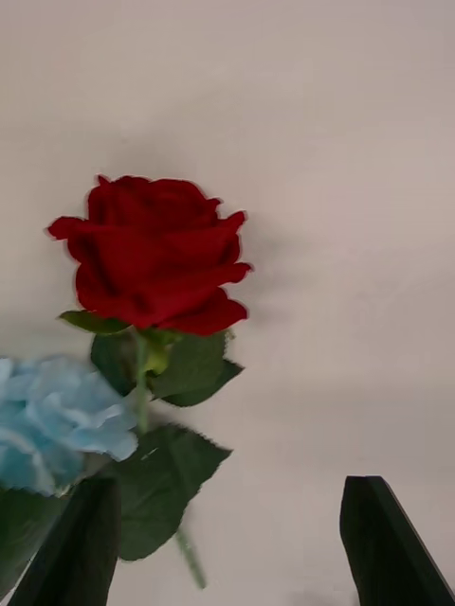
[INFO] the surface at 409,457 distance from viewpoint: 250 mm
[INFO] farther item, the surface at 81,95 vs the surface at 76,221: the surface at 81,95
[INFO] range to the surface at 114,23: 164 mm
[INFO] the surface at 363,28 ↔ the surface at 81,95 distance: 132 mm
